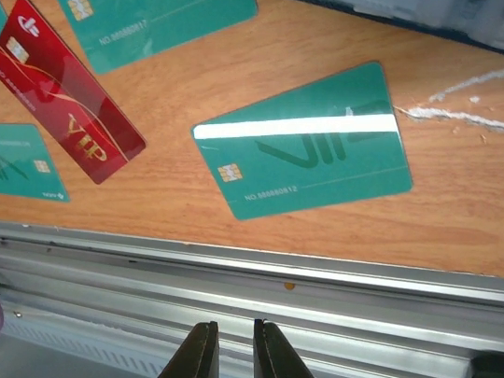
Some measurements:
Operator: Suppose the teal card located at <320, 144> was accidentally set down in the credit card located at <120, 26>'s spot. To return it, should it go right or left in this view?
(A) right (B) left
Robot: (A)
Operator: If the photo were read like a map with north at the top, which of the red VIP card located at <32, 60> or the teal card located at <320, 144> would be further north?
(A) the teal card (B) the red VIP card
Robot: (B)
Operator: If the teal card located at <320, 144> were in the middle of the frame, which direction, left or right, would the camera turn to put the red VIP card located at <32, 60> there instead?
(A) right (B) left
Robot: (B)
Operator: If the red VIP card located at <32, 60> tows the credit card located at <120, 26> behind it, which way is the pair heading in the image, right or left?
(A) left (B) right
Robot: (A)
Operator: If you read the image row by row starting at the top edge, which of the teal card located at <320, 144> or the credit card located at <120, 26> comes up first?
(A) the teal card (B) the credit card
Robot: (B)
